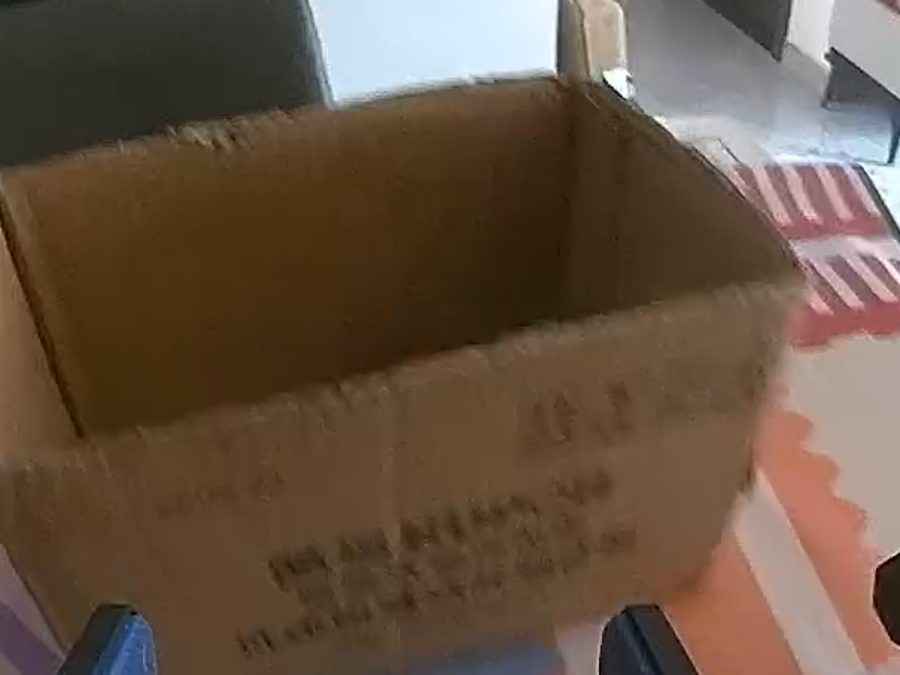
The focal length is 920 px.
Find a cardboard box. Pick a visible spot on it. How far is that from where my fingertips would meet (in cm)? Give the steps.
Where the fingertips would meet: pixel (374, 628), depth ≈ 13.1 cm
Cardboard box: pixel (400, 380), depth ≈ 21.4 cm
Ahead = object depth - fingertip depth = 21.4 - 13.1 = 8.3 cm
Right of the fingertips ≈ 0.6 cm
Down from the fingertips ≈ -3.7 cm
Distance = √(ahead² + right² + down²) = √(8.3² + 0.6² + (-3.7)²) = 9.1 cm
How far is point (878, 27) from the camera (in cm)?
193.4
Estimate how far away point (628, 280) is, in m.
0.35
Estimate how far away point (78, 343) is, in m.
0.35
